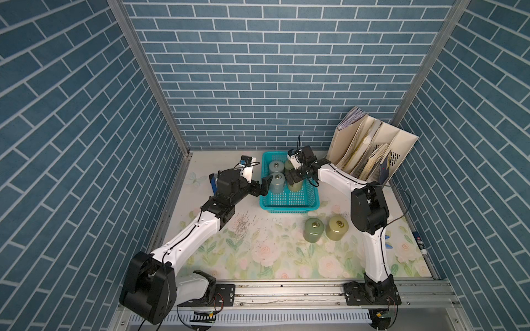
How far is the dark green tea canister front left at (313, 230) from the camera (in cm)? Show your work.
Edges: (304, 225), (322, 234)
True size ≈ 8.3 cm
Size in pixels = √((322 - 304)² + (234 - 225)²) = 20 px
Focal length ≈ 200 px
Distance from the camera = focal length · true size / size in pixels = 200 · 8.3 / 20 = 83.0 cm
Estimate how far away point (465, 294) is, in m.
0.72
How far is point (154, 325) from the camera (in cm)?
40.6
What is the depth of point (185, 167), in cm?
118.2
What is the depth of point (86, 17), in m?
0.61
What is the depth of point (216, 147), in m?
1.27
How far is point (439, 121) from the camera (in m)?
0.83
